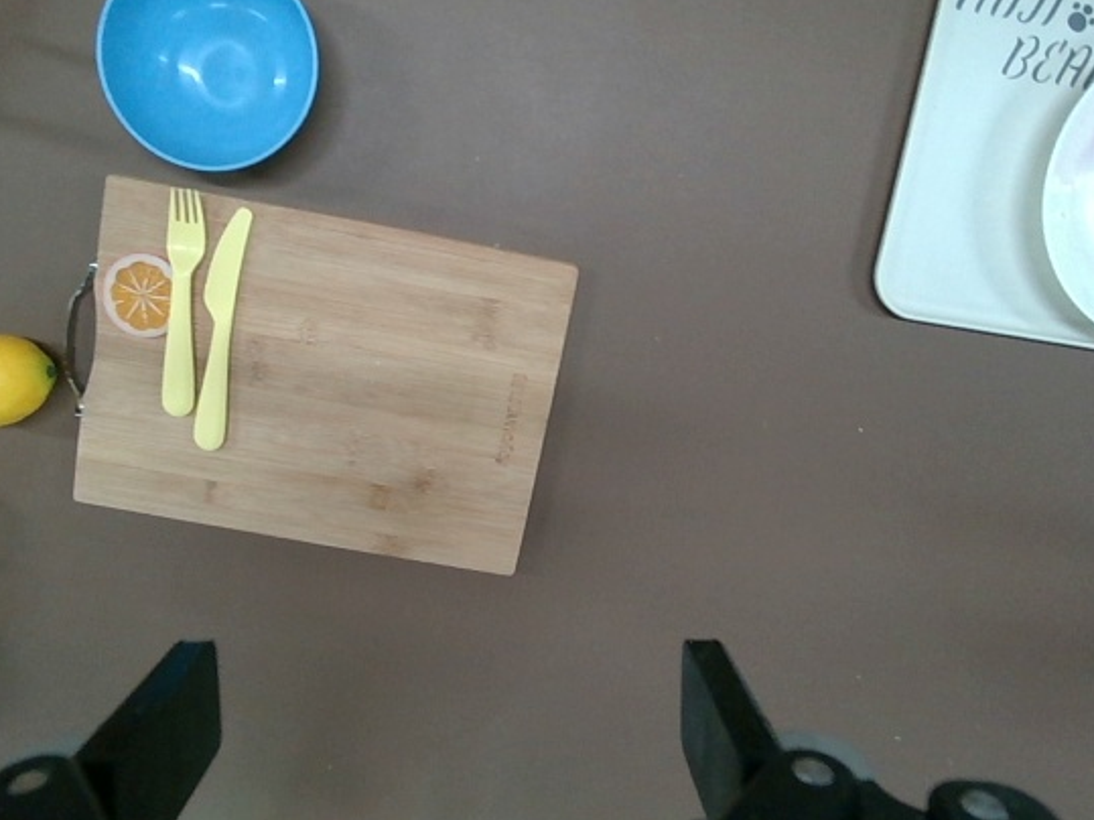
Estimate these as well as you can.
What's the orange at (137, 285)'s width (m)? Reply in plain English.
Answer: It measures about 0.047 meters.
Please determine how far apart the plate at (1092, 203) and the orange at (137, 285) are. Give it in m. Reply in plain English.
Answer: Just about 0.690 meters.
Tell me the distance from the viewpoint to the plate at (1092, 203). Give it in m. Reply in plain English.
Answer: Its depth is about 0.572 meters.
